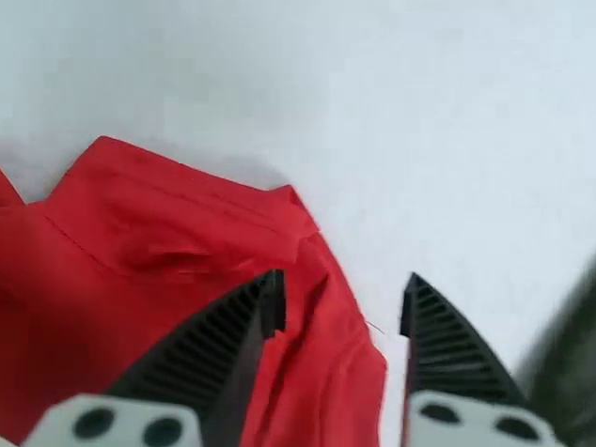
Quick one: depth of the bare white table located at [421, 110]? I need it in inches. Number only. -> 8.4
What's the distance from my viewpoint to the spot at [186, 143]? I need it in inches. Number only. -> 8.5
How far is the spot at [585, 203] from the bare white table located at [421, 110]? I need it in inches. Number only. -> 3.8
The spot at [344, 295] is how far from the camera? I need it in inches. Number only. -> 8.4
